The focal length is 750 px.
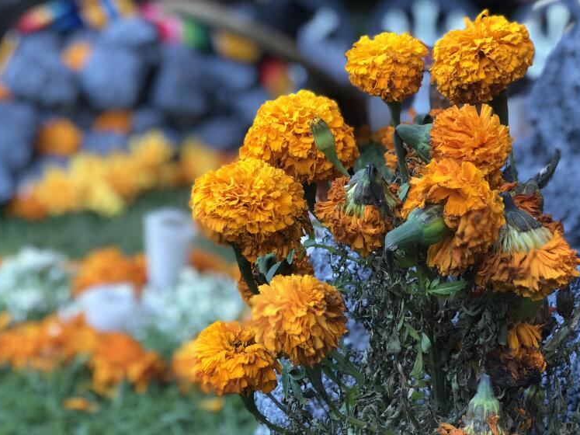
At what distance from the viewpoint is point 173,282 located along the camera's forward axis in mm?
2884

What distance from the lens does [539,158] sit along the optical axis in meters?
1.46

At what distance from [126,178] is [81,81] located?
2.68 feet

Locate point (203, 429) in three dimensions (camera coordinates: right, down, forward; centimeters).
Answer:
(-24, 59, 206)

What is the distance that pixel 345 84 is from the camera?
2320mm

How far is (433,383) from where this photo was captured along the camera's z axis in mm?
852

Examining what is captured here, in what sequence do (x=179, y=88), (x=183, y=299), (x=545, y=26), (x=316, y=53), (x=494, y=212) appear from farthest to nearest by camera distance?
1. (x=179, y=88)
2. (x=316, y=53)
3. (x=183, y=299)
4. (x=545, y=26)
5. (x=494, y=212)

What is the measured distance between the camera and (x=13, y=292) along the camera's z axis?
2.82 meters

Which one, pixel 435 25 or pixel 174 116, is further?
pixel 174 116

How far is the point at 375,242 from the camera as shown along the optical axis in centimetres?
77

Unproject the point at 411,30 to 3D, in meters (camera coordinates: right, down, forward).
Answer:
(0.47, -0.72, 2.87)

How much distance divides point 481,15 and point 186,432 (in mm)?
1572

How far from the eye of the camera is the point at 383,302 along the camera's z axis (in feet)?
2.76

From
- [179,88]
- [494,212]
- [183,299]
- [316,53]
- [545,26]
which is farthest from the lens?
[179,88]

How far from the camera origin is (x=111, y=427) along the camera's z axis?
82.9 inches

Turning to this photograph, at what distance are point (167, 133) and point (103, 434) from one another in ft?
8.96

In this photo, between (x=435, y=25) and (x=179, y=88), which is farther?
(x=179, y=88)

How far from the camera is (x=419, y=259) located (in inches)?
30.3

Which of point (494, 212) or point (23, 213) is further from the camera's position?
point (23, 213)

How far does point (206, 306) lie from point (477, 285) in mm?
1865

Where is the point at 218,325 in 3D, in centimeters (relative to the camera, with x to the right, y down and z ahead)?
(-8, 12, 86)

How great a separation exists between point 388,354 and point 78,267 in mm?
2513

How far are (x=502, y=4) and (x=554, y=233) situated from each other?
362cm
